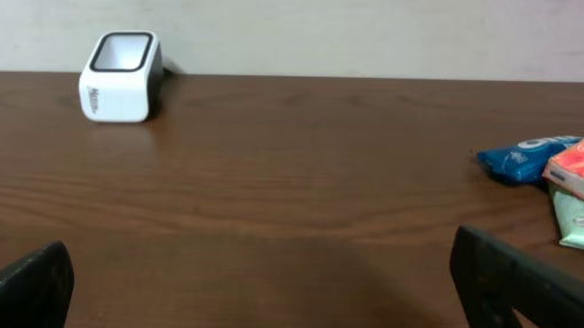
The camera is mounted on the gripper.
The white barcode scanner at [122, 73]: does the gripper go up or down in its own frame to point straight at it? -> down
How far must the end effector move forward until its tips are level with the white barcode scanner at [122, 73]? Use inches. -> 14.8
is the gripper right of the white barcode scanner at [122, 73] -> Yes.
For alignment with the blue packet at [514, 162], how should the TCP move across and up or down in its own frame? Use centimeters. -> right: 25.0 / down: 10.5
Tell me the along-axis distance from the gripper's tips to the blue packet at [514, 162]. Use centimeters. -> 24.3
